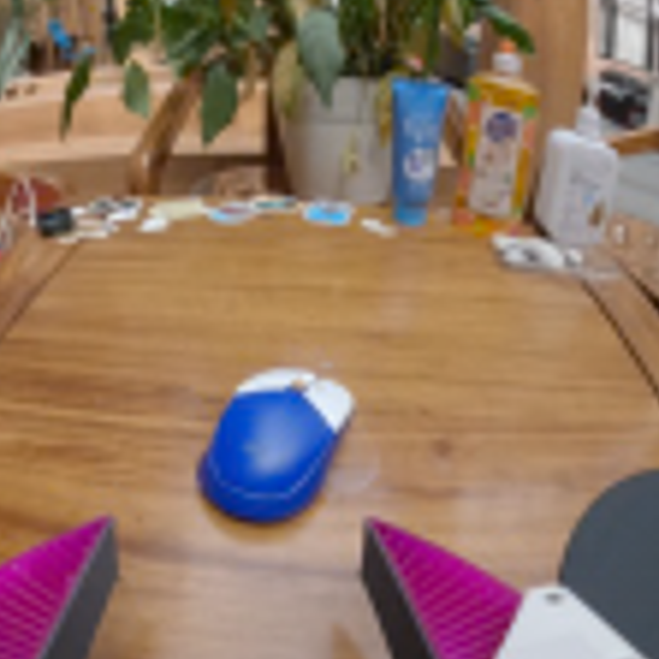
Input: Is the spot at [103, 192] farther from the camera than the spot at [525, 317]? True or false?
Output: True
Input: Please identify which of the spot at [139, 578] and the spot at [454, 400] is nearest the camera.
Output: spot at [139, 578]
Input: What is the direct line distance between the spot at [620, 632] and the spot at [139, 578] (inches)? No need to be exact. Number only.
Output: 9
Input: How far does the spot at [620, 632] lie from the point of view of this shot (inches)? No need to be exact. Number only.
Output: 7
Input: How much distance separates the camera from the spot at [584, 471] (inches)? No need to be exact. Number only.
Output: 11
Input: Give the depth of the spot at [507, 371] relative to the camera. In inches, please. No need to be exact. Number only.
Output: 14
